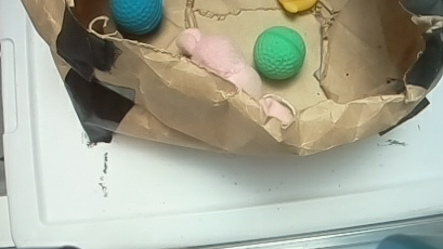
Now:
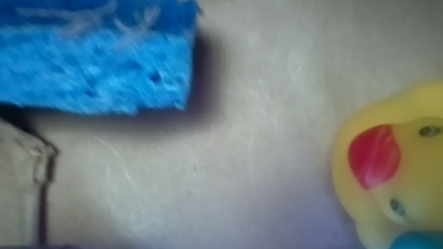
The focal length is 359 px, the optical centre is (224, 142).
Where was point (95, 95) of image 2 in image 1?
out of view
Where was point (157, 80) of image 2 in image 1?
out of view
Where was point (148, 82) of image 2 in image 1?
out of view
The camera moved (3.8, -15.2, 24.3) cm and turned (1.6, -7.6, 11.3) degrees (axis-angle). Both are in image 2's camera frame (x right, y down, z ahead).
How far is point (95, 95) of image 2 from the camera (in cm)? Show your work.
Same point in image 1: out of view, so can't triangulate
Estimated depth: about 7.3 cm
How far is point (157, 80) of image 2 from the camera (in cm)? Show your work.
Same point in image 1: out of view, so can't triangulate
Estimated depth: about 7.1 cm
